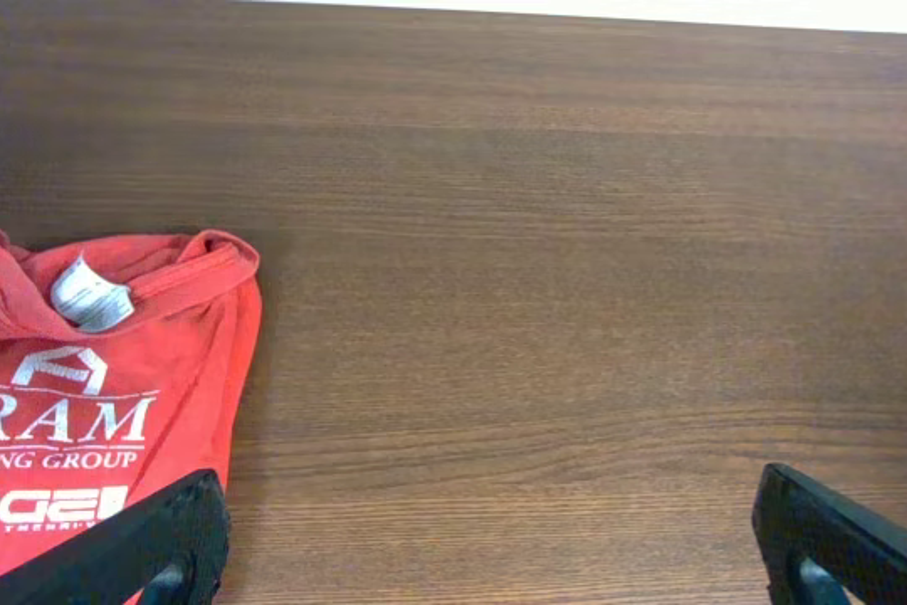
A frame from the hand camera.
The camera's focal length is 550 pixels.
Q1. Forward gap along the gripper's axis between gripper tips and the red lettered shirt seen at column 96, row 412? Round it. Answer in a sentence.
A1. The approach depth from the fingertips to the red lettered shirt seen at column 96, row 412 is about 15 centimeters.

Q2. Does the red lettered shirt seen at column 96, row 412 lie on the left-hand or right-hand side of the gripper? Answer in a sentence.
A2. To center on the red lettered shirt seen at column 96, row 412, the arm must translate left.

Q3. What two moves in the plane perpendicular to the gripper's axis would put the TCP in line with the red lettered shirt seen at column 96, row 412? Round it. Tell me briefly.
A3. Shift 20 centimeters to the left and 10 centimeters down.

